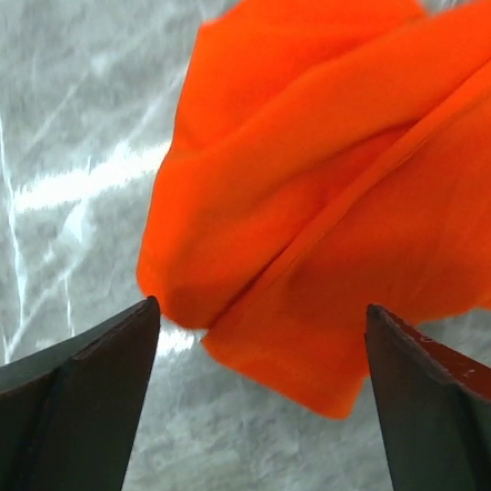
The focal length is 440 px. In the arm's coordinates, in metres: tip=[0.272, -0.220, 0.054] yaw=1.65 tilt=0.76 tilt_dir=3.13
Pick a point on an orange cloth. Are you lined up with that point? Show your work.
Orange cloth: pixel (377, 151)
Spot straight below the gripper: (259, 298)
Offset right in the picture ≈ 0.043 m
Offset up in the picture ≈ 0.057 m
Picture right, in the arm's axes = (cos(yaw), sin(yaw)) = (cos(1.65), sin(1.65)) = (-0.079, 0.997)
Picture up, in the arm's axes = (-sin(yaw), cos(yaw)) = (-0.997, -0.079)
Move = offset right × picture right + offset up × picture up = 0.043 × (-0.079, 0.997) + 0.057 × (-0.997, -0.079) = (-0.060, 0.038) m
New position = tip + move = (0.272, -0.220) + (-0.060, 0.038) = (0.212, -0.182) m
Distance to move = √((-0.060)² + 0.038²) = 0.071 m
Lined up (within 0.02 m)? 0.071 ≥ 0.02, so no
